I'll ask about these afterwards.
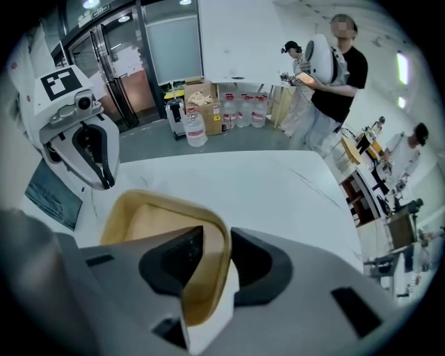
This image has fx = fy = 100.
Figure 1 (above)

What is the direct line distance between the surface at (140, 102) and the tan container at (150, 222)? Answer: roughly 2.72 m
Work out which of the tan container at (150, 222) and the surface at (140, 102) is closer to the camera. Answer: the tan container at (150, 222)
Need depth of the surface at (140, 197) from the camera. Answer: roughly 0.12 m
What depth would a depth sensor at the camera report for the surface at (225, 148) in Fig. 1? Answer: roughly 1.40 m
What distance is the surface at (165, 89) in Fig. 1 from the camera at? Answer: roughly 1.59 m
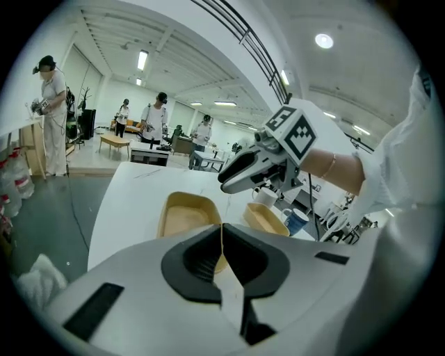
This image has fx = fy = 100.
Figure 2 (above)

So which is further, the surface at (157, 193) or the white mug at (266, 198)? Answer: the white mug at (266, 198)
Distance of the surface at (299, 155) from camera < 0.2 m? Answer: yes
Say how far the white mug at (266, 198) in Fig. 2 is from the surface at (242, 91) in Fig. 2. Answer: roughly 3.58 m
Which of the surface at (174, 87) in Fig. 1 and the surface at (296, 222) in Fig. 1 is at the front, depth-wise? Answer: the surface at (296, 222) in Fig. 1
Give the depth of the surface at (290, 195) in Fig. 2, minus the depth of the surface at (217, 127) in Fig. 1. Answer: 1.45 m
